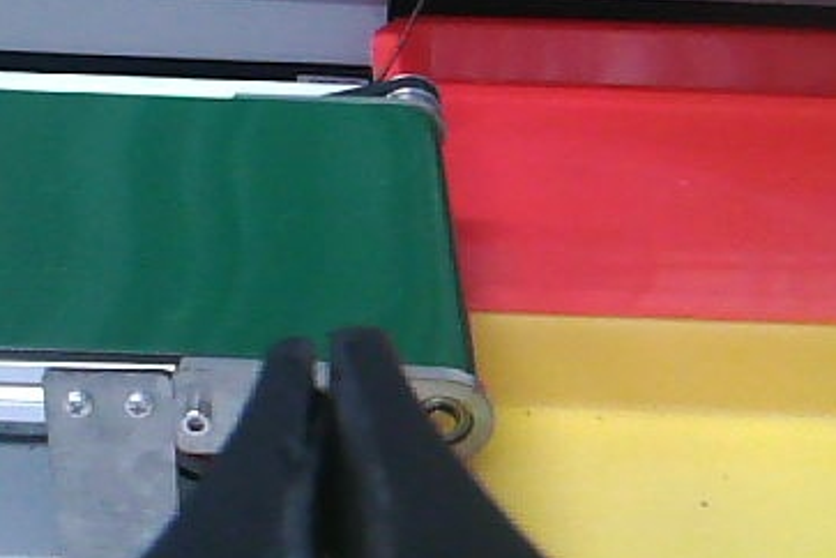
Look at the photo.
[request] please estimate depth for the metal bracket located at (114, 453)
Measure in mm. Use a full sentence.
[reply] Relative to the camera, the metal bracket located at (114, 453) sits at a depth of 298 millimetres.
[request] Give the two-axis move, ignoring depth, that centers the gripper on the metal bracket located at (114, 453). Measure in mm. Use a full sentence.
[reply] The planar move that aligns the end effector with the metal bracket located at (114, 453) is 57 millimetres to the left and 117 millimetres down.
